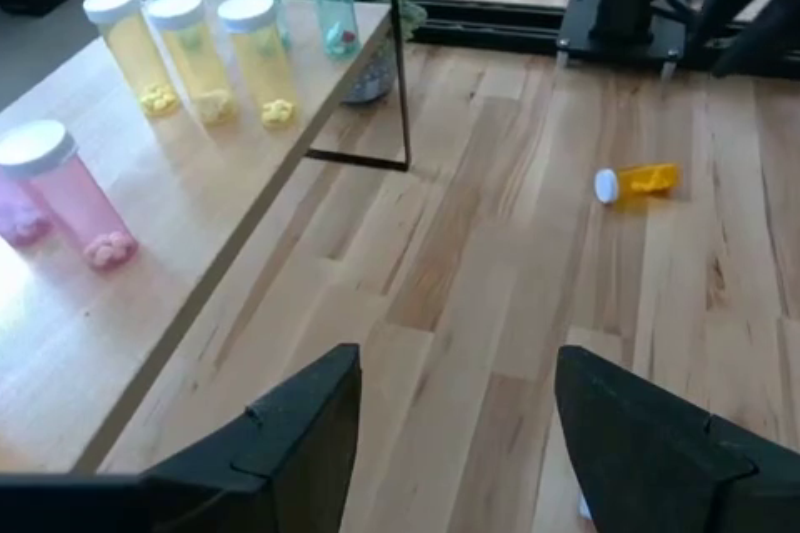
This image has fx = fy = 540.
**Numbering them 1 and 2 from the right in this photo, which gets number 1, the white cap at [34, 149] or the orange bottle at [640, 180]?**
the orange bottle

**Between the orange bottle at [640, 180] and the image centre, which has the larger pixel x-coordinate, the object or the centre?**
the object

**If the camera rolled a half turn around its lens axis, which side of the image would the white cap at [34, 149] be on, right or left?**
right

